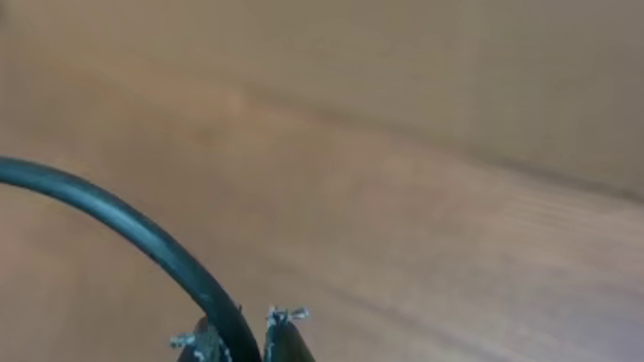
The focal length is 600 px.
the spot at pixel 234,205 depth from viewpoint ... 56.3 centimetres
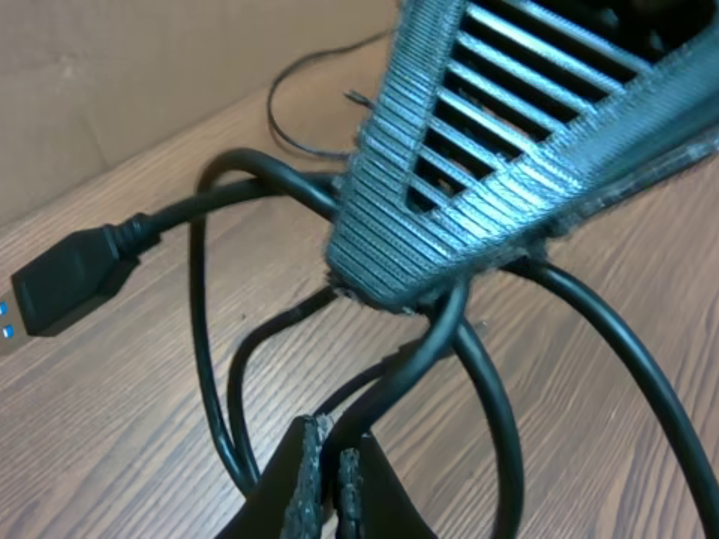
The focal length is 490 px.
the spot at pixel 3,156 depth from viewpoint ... 42.1 centimetres
